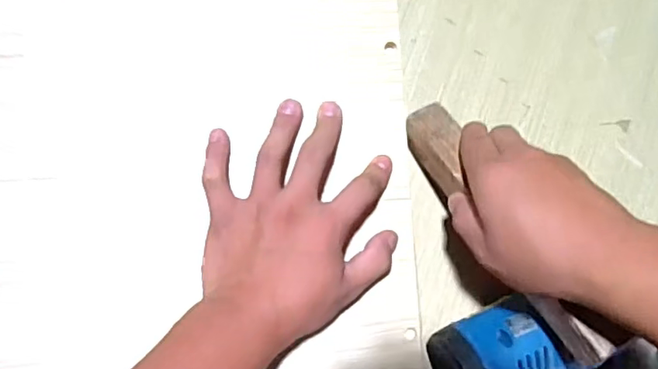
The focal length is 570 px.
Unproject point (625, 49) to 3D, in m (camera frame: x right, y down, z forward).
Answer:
(0.268, -0.122, 0.494)

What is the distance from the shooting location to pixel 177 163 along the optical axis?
456 millimetres

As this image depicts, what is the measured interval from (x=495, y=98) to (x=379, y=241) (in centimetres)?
16.5

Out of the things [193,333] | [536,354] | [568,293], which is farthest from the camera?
[536,354]

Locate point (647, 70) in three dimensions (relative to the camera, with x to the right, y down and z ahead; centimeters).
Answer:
(29.0, -10.4, 49.7)

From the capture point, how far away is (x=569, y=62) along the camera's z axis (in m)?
0.483

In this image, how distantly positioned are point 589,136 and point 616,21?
4.37 inches

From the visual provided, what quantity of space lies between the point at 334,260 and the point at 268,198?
6.2 centimetres

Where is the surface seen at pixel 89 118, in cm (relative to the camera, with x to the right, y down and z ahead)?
(-17.9, -5.0, 43.5)

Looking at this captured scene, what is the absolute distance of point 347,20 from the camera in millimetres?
450

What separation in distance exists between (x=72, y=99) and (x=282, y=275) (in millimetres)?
208

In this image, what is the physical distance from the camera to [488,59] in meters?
0.473

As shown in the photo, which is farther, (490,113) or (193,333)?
(490,113)

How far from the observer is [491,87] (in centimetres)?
47.3

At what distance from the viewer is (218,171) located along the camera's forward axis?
0.403 m

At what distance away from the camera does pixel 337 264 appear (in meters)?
0.387

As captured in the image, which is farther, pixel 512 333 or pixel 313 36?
pixel 313 36

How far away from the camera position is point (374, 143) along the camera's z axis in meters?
0.457

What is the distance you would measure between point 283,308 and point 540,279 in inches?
6.27

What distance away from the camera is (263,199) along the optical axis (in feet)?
1.293

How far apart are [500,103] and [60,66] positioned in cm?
34.3

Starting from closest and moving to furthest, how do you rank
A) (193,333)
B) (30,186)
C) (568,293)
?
1. (568,293)
2. (193,333)
3. (30,186)

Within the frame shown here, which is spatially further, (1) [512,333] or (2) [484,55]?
(2) [484,55]
